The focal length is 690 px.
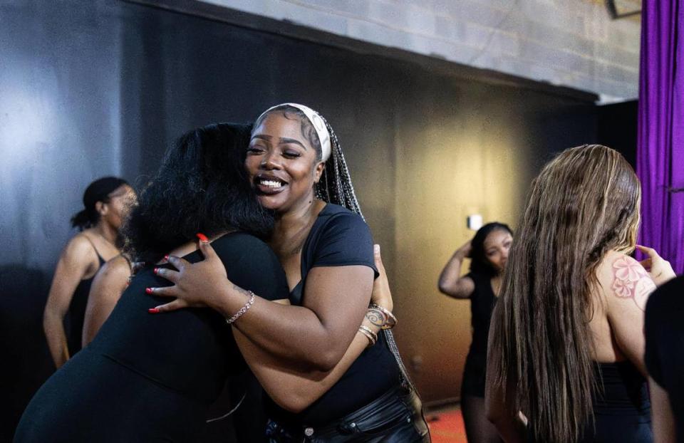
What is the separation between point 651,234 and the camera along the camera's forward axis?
3729 mm

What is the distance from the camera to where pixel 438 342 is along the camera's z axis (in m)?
5.49

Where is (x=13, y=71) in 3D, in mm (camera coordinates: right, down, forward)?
(-1595, -727, 3355)

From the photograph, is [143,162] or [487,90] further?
[487,90]

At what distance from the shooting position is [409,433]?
1.69m

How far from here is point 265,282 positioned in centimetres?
142

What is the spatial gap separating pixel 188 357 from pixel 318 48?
3571mm

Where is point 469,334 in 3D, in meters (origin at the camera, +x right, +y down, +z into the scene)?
(1.08, 0.96, 5.85)

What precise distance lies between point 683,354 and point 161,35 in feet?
11.6

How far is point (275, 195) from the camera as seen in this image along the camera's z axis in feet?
5.65

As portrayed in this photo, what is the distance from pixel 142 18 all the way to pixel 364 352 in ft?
9.01

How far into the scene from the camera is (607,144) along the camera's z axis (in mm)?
6367

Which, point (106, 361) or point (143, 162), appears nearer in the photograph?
point (106, 361)

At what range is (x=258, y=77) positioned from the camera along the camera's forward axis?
426 cm

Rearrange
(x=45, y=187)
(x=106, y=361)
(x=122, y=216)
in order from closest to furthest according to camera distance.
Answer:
1. (x=106, y=361)
2. (x=122, y=216)
3. (x=45, y=187)

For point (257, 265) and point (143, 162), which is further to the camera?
point (143, 162)

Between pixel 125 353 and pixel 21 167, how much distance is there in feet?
7.81

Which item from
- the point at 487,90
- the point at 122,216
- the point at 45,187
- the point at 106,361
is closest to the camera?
the point at 106,361

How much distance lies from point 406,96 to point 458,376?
232 centimetres

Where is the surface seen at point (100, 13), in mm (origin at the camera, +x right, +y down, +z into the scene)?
(-1258, -1081, 3600)

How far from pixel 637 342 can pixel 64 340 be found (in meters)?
2.75

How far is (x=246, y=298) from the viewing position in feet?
4.43

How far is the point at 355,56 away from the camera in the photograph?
4.85 metres
